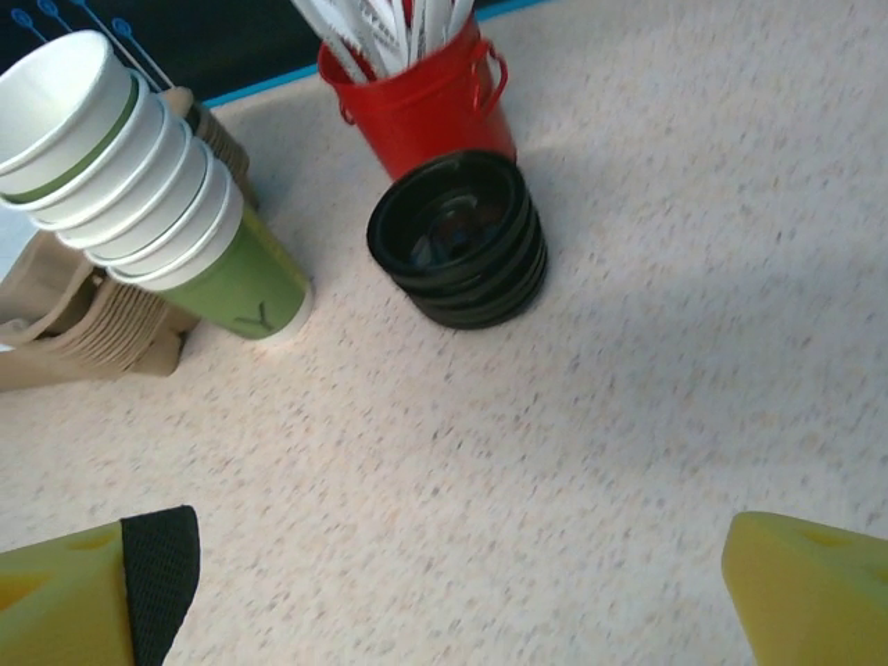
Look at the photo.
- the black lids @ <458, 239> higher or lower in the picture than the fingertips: higher
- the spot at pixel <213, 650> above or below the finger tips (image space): below
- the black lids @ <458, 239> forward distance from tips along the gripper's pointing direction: 218 millimetres
